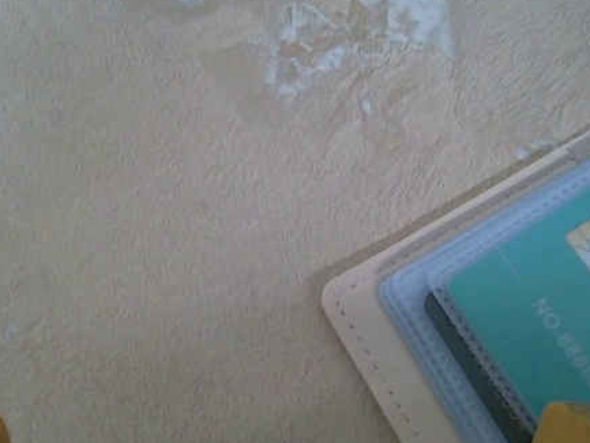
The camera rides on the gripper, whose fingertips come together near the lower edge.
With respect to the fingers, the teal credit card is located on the right.
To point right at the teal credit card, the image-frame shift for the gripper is up.
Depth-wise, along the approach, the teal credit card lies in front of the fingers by 0.5 inches.
